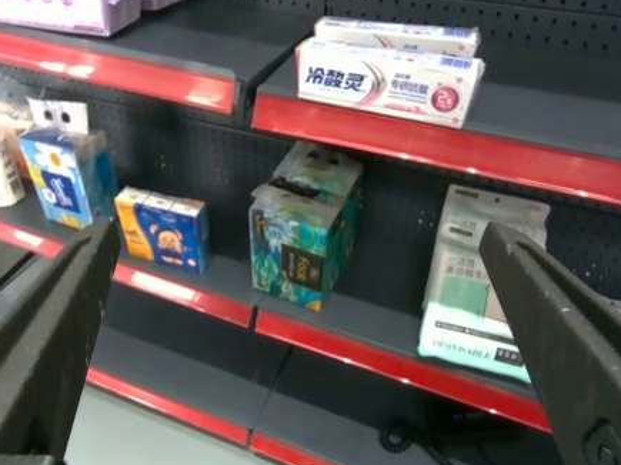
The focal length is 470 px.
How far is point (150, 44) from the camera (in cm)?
61.3
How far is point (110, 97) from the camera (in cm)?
96.6
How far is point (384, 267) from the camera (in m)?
0.873
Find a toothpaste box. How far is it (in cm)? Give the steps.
Position in the image: (416, 86)
Edge pixels: (299, 72), (473, 94)
Apparent span = sqrt((473 - 299)^2 + (94 - 72)^2) = 175 px
Physical span ≈ 18.4 cm
Distance = focal length * physical span / apparent span = 470 * 18.4 / 175 = 49.4 cm
